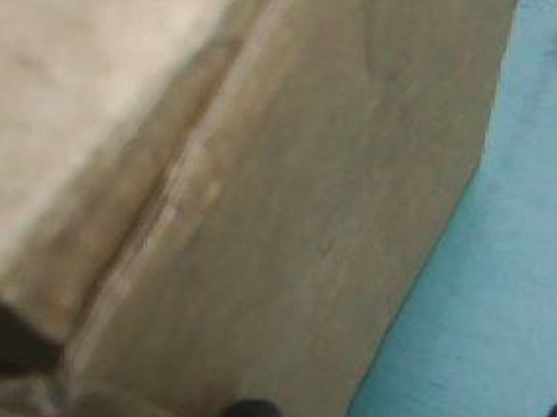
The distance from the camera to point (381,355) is 25 cm.
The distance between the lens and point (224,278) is 10 cm.
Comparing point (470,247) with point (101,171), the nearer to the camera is point (101,171).
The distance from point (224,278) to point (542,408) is 16 cm.
